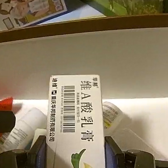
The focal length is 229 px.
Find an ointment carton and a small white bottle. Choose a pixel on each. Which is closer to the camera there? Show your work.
Ointment carton: pixel (77, 138), depth ≈ 13.5 cm
Small white bottle: pixel (114, 117), depth ≈ 22.9 cm
Comparison: 13.5 < 22.9
Closer: ointment carton
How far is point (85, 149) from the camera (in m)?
0.13
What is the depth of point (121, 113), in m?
0.23
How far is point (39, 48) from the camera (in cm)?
21.3
